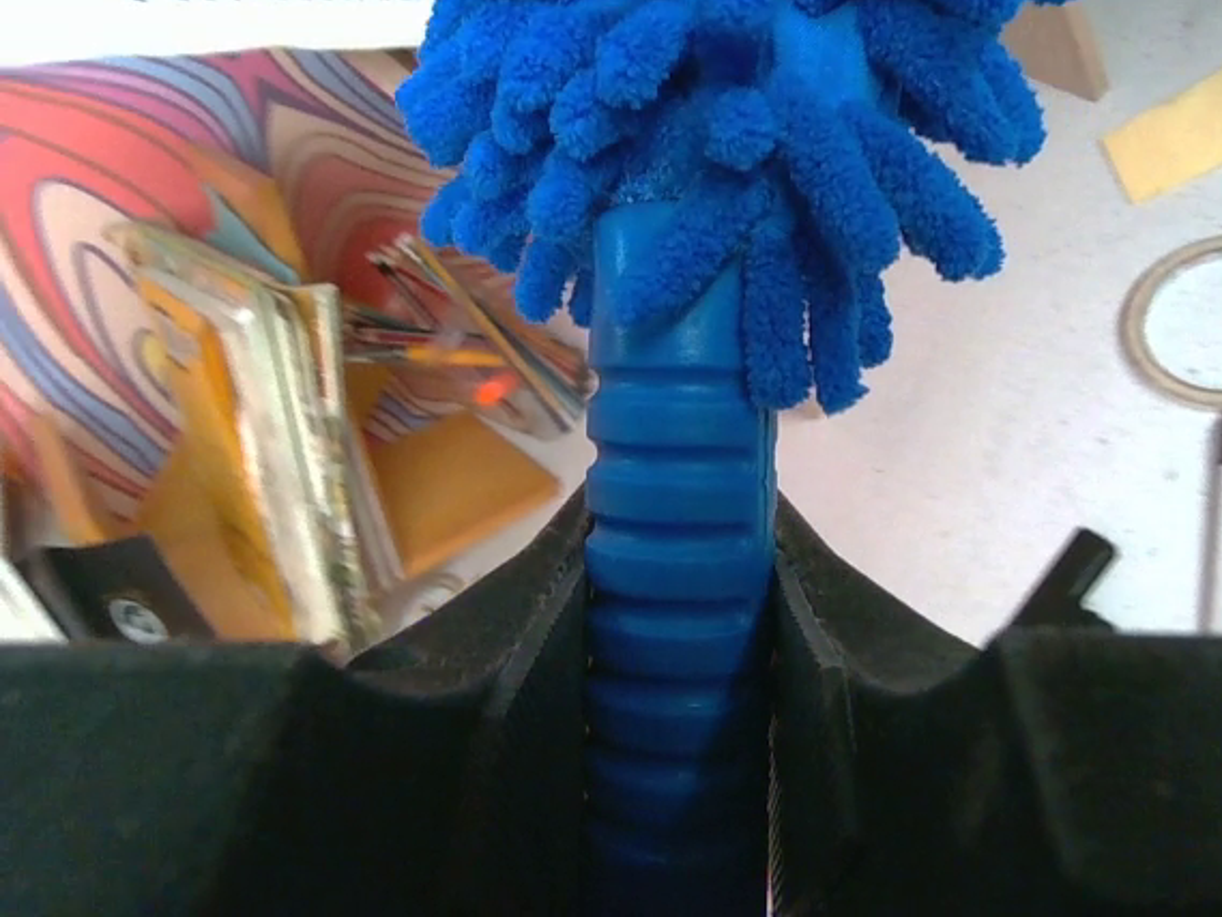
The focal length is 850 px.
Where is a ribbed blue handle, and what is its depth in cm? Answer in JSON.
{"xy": [679, 482], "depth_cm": 10.3}
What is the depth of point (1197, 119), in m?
0.457
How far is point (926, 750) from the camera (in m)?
0.048
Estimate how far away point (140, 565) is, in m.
0.433
